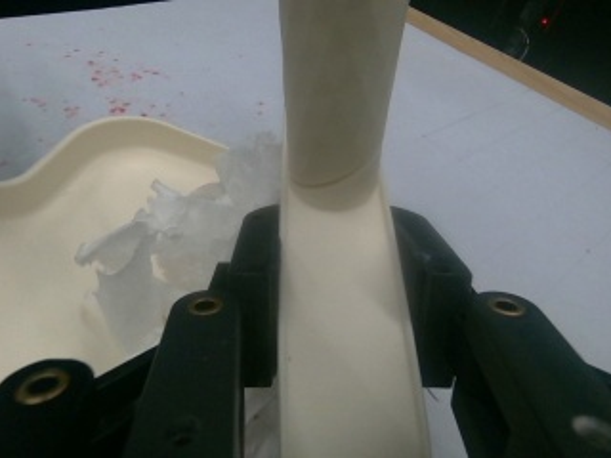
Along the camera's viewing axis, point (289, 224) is 9.8 cm out.
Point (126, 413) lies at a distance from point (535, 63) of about 199.9 cm.
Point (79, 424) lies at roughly 5.4 cm from the camera.
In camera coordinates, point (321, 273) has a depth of 8.9 cm.
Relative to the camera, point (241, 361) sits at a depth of 6.1 cm.
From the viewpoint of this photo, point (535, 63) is 167.8 cm away.
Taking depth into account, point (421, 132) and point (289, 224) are 21.7 cm apart.
